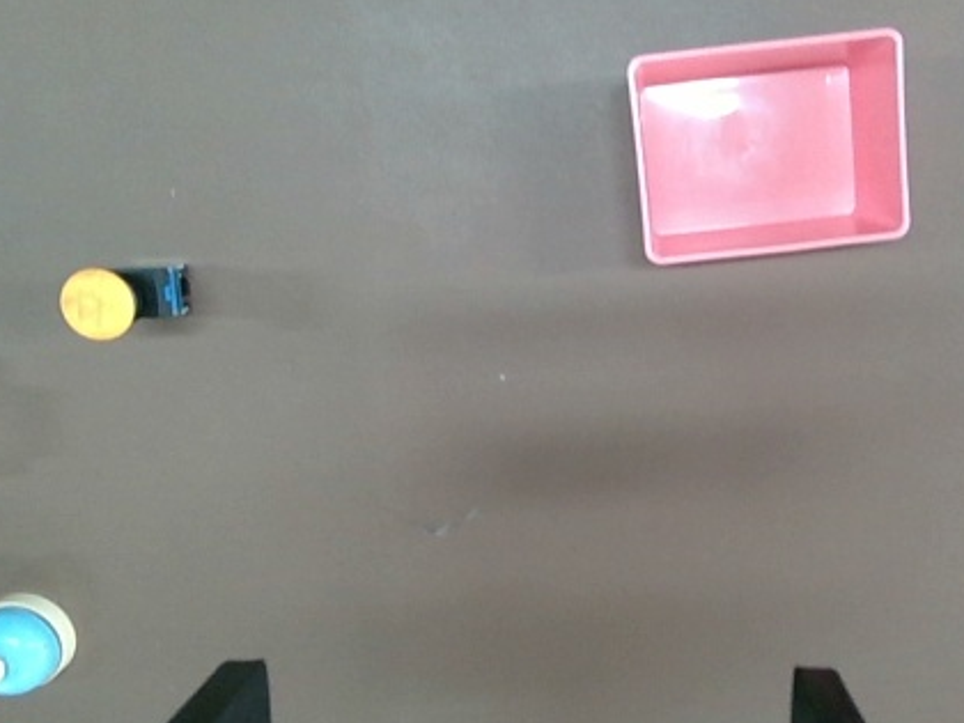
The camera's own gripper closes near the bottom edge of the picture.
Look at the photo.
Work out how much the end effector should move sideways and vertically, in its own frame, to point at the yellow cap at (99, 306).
Move 25.7 centimeters left and 5.5 centimeters up.

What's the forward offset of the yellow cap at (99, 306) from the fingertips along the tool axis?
Approximately 32.8 centimeters.

